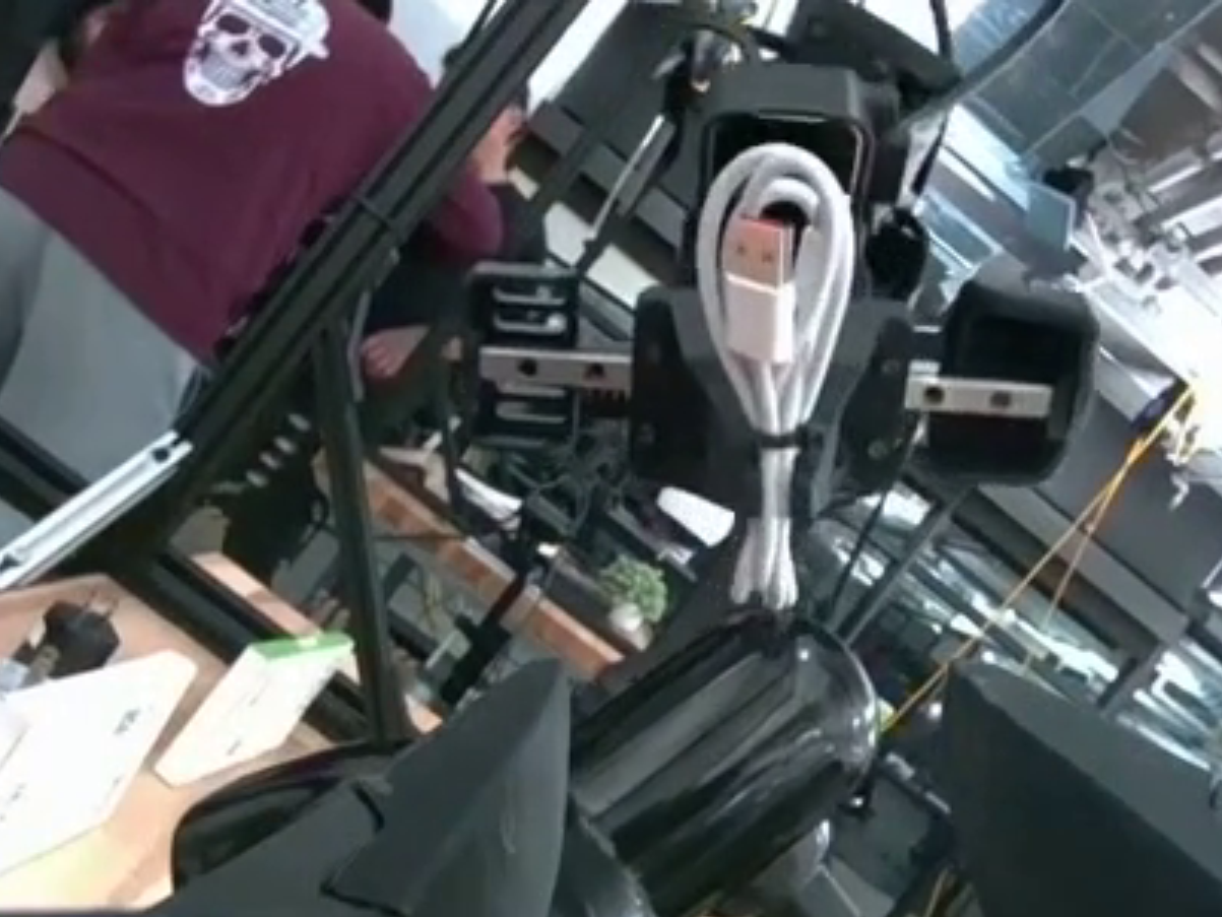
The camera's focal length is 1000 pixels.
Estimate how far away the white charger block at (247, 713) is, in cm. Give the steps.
Real size ≈ 10.0 cm
Endpoints: (190, 780), (316, 635)
Size in pixels = √((316 - 190)² + (780 - 635)²) = 192 px
Depth = focal length × real size / size in pixels = 1000 × 10.0 / 192 = 52.1 cm
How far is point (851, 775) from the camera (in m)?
0.25
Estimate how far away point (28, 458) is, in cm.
70.1
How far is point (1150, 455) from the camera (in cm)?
432.8
